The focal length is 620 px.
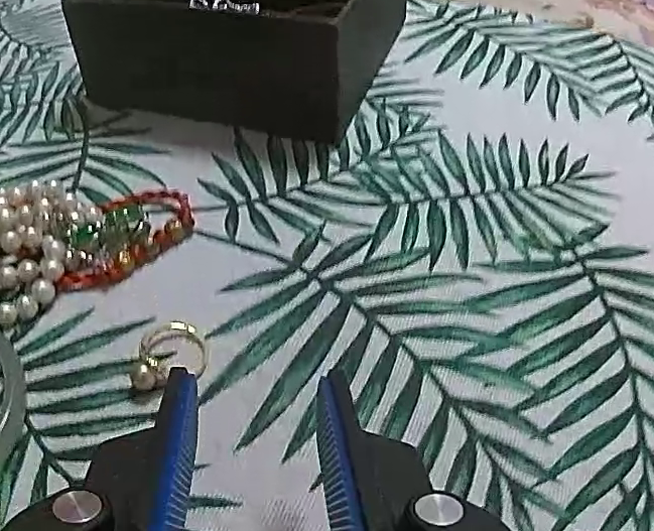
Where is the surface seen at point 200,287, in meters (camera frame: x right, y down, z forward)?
(-0.042, 0.007, 0.201)

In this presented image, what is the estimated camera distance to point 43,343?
0.184 metres

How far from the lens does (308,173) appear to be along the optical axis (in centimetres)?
24.0

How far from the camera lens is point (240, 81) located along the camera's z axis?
240 mm

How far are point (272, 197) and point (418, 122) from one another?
7.8 centimetres

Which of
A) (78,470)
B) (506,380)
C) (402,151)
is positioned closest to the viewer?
(78,470)

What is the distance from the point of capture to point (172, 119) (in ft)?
0.875

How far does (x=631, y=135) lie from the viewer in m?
0.259

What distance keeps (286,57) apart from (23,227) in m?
0.115

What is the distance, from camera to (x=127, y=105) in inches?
10.66

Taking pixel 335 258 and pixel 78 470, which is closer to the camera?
pixel 78 470

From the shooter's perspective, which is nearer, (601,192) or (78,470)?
(78,470)

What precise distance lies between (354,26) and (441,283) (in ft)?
0.345

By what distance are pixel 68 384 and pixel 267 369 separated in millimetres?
61

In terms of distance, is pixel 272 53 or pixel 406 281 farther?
pixel 272 53

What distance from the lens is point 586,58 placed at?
30.7cm

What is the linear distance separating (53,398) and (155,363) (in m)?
0.034

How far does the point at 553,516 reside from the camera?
0.148 metres

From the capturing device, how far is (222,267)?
207 millimetres

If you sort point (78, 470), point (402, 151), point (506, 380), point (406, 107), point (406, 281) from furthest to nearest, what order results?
1. point (406, 107)
2. point (402, 151)
3. point (406, 281)
4. point (506, 380)
5. point (78, 470)

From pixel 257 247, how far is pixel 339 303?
0.037 meters

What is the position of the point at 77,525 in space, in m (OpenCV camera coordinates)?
(-0.032, 0.034, 0.071)

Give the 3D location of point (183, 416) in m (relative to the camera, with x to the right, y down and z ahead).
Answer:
(-0.025, 0.027, 0.107)
